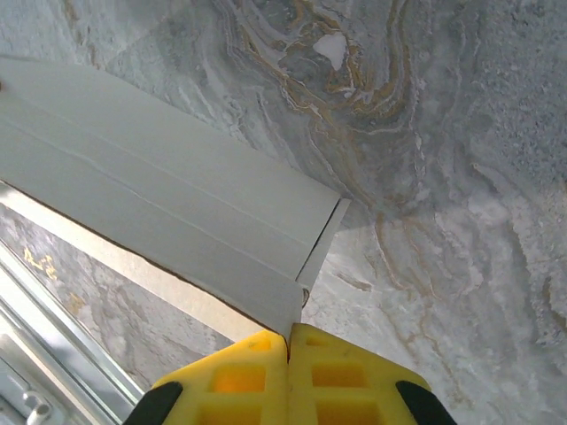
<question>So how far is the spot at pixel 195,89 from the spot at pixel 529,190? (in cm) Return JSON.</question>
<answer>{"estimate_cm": 21.7}</answer>
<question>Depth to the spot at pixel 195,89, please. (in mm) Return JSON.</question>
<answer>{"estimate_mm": 234}</answer>
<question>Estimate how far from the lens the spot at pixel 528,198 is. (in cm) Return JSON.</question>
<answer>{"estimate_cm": 19.9}</answer>
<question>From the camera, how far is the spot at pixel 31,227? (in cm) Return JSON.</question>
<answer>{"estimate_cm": 28.6}</answer>
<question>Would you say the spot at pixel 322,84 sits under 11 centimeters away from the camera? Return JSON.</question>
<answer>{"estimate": false}</answer>
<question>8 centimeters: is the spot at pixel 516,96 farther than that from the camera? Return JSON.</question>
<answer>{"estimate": true}</answer>
